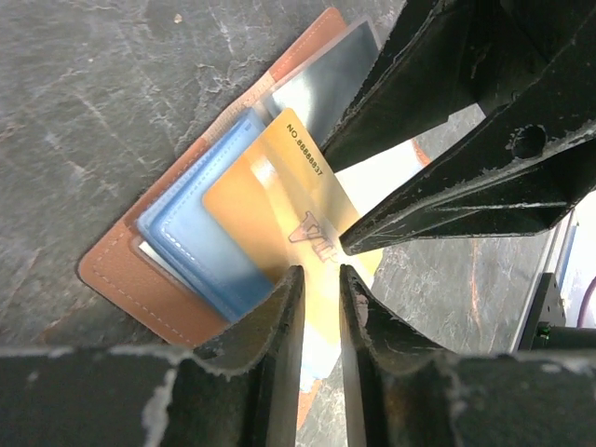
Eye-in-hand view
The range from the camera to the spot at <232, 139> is 0.15 m.
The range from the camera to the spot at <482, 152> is 0.11 m.
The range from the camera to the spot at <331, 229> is 0.17 m.
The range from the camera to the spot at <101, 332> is 0.12 m.
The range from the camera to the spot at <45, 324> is 0.11 m.
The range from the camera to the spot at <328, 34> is 0.20 m.
